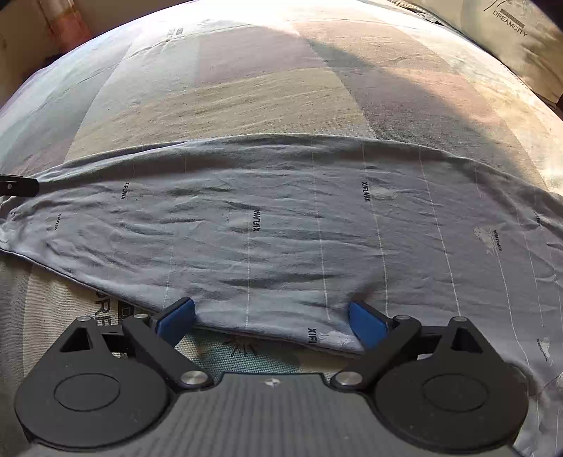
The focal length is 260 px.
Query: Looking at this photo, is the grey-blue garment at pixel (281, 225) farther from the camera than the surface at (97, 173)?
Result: nope
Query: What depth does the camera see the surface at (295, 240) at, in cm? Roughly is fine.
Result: It's roughly 17 cm from the lens.
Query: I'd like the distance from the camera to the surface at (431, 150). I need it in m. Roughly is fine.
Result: 0.19 m or so.
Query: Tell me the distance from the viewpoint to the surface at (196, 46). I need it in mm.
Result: It's 342 mm away.
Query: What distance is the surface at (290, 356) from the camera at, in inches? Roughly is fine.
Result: Looks like 6 in.
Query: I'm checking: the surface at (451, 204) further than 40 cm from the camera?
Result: nope
